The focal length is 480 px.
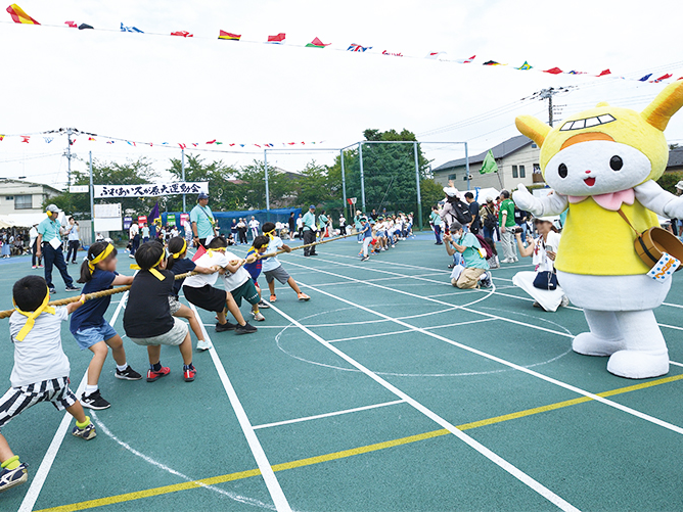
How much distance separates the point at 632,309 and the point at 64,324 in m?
7.54

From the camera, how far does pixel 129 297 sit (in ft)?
14.3

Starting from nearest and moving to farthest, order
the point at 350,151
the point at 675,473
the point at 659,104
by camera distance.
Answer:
1. the point at 675,473
2. the point at 659,104
3. the point at 350,151

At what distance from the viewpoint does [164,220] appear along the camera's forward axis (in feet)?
97.5

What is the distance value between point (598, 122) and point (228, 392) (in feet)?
13.7

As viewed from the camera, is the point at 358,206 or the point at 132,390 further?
the point at 358,206

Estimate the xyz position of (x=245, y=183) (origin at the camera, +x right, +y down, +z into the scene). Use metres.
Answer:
(-8.72, -6.63, 44.04)

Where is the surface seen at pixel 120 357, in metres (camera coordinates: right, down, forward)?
(-2.16, 0.99, 4.70)

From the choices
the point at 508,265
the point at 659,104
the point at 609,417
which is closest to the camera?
the point at 609,417

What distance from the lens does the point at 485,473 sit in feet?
9.43

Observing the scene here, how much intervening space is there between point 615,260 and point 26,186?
184ft

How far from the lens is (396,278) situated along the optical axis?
11010mm

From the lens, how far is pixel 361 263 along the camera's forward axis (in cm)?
1495

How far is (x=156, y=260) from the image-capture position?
441 cm

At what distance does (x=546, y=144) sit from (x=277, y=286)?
23.4 feet

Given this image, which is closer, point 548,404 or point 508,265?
point 548,404

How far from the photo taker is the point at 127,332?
4.25 metres

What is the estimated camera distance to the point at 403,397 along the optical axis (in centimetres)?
407

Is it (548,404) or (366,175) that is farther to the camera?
(366,175)

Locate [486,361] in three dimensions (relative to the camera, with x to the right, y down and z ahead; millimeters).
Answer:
(1458, 1060, 4866)

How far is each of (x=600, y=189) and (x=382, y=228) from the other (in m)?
14.6

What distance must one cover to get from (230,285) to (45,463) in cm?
355

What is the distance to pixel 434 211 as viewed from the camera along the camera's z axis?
862 inches
